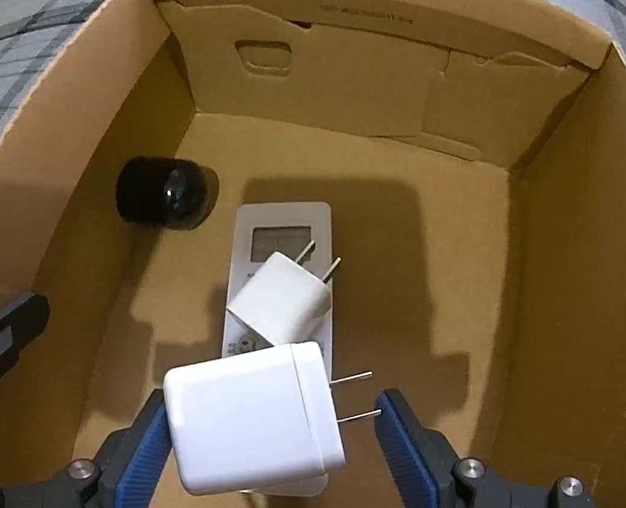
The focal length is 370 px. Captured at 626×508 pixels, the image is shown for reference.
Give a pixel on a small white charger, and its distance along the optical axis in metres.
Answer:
[285, 300], 0.129 metres

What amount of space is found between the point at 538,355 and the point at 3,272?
0.218m

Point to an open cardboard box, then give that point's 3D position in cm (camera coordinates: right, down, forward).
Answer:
(582, 255), at (10.9, -0.3, 12.0)

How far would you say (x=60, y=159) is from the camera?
0.116m

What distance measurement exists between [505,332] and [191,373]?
0.150 metres

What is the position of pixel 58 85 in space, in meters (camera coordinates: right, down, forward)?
(-0.095, -0.070, 0.107)

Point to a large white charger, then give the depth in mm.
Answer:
(253,416), 96 mm

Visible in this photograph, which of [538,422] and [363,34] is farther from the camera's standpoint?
[363,34]

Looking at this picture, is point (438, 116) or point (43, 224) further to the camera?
point (438, 116)

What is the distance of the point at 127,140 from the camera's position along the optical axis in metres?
0.161

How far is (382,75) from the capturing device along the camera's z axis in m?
0.166

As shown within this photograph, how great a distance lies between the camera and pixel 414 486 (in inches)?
2.99

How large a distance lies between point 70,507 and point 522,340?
0.188m

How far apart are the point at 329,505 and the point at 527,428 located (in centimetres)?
9.6

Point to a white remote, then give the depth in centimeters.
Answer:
(285,225), 17.6 centimeters

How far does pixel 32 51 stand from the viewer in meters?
0.283

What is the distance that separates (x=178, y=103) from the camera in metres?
0.198

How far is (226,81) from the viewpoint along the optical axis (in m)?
0.194

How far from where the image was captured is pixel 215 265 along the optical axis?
0.605 feet

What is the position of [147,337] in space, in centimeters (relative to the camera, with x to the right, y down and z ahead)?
(-8.5, 4.2, 17.3)

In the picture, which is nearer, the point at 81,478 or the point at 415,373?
the point at 81,478
